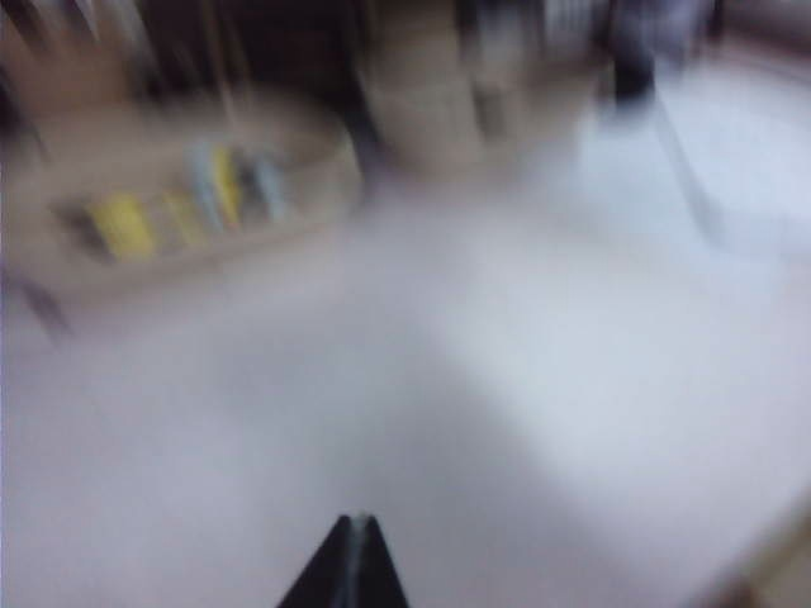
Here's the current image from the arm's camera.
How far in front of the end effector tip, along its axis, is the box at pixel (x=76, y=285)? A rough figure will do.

20 cm.

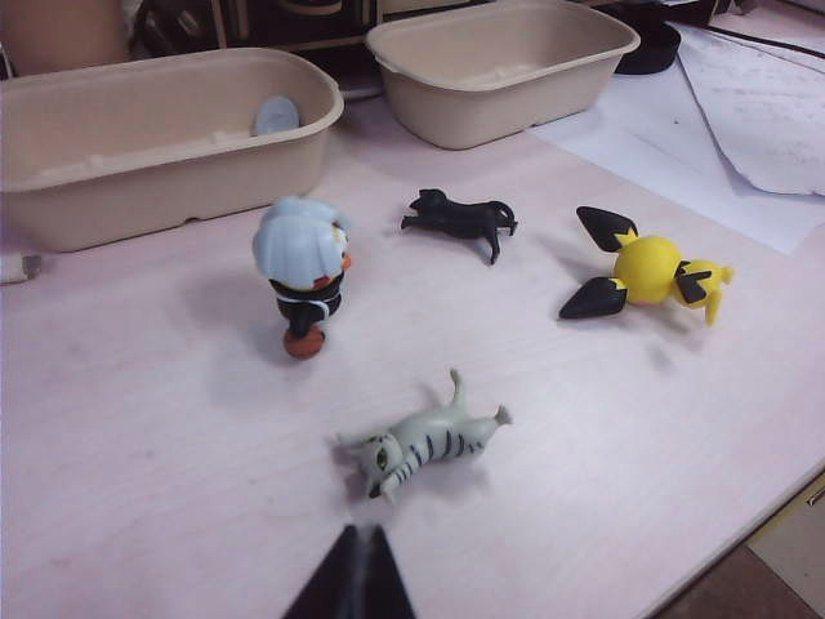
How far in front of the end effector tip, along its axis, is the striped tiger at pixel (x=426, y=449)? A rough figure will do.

9 cm.

